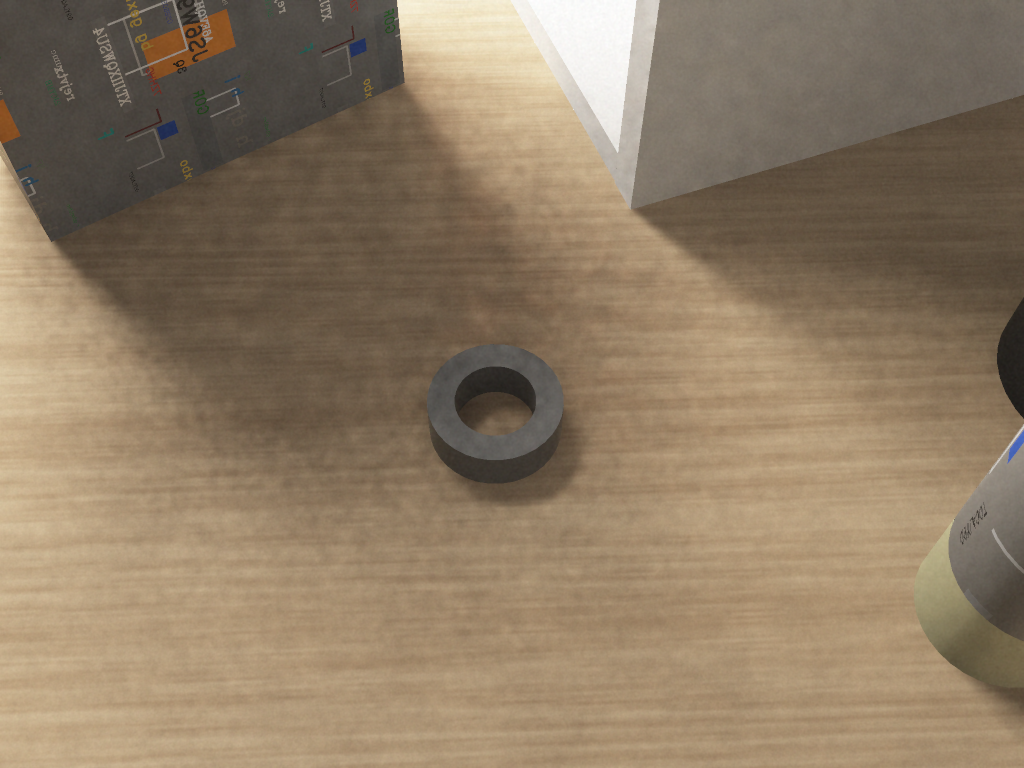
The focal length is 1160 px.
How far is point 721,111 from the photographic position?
1.633 feet

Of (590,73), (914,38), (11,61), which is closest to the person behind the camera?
(11,61)

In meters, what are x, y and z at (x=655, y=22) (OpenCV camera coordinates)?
(0.055, -0.138, 0.442)

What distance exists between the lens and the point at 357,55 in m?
0.542

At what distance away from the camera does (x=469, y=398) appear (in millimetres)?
473

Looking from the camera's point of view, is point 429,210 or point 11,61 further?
point 429,210

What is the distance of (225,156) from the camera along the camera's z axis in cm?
54.0

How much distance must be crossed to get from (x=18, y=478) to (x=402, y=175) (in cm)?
21.5

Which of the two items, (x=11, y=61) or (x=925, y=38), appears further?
(x=925, y=38)

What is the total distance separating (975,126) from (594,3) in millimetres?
196

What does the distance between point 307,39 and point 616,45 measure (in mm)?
150

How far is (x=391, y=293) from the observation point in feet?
1.652

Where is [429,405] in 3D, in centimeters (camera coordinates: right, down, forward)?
(-3.2, 0.8, 45.0)

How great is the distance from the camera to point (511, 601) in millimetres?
427

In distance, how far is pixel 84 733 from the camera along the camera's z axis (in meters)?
0.399

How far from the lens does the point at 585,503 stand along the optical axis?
44.9 cm

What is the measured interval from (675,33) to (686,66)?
0.020 m

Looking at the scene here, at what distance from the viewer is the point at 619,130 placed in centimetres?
53.3

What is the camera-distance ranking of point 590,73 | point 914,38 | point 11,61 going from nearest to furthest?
point 11,61 < point 914,38 < point 590,73

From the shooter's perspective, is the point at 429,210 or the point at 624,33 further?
the point at 624,33

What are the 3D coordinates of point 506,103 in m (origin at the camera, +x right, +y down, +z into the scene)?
(-0.003, -0.138, 0.567)

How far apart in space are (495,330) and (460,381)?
0.045m
